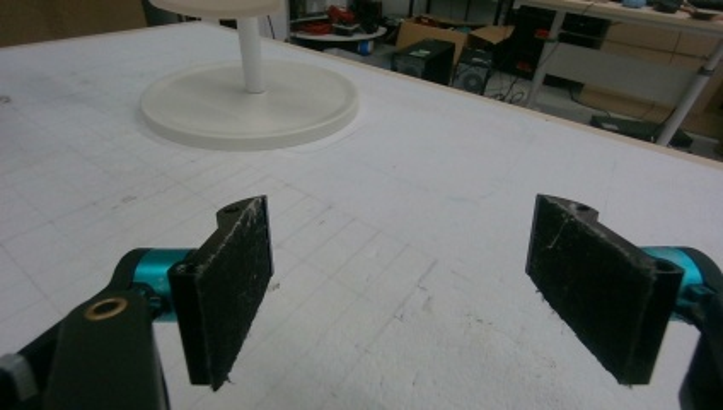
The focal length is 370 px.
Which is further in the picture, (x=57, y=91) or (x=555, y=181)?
(x=57, y=91)

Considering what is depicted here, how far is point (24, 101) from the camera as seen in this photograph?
1.138ft

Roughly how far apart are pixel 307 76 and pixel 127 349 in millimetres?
401

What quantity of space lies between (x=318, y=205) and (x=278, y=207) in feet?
0.08

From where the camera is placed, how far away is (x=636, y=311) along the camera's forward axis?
0.218 ft

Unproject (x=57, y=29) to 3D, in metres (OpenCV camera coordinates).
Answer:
(-1.201, -0.688, 1.454)

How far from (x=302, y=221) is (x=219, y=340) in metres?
0.16

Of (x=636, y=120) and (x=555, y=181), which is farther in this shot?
(x=636, y=120)

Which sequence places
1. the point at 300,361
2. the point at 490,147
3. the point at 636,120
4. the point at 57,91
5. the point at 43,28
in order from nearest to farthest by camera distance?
the point at 300,361 → the point at 490,147 → the point at 57,91 → the point at 43,28 → the point at 636,120

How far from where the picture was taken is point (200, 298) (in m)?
0.07

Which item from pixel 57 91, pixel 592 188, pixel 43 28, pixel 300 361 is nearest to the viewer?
pixel 300 361

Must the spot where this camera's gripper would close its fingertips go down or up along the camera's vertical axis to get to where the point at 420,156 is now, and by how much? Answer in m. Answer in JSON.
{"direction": "up", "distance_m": 0.046}

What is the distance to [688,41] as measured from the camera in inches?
67.82

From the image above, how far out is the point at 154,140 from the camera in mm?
302

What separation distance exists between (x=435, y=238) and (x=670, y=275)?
6.44 inches

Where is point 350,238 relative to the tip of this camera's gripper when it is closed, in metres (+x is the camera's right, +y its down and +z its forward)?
(-0.015, 0.014, 0.109)

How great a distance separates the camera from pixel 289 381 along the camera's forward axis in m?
0.15

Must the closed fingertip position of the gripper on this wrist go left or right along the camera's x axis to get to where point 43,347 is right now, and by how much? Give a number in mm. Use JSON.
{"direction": "left", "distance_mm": 58}

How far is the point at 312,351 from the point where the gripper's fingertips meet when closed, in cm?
8.2

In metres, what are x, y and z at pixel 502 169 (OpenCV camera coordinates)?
(0.114, -0.028, 0.299)

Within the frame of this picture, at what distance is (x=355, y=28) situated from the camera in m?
2.86

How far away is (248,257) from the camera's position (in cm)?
8.5

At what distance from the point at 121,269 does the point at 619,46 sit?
8.326 ft

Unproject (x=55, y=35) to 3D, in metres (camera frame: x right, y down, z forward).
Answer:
(-1.211, -0.670, 1.458)

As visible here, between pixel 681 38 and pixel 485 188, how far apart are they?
7.198 ft

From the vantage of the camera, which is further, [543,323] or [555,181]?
[555,181]

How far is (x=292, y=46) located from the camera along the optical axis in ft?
1.82
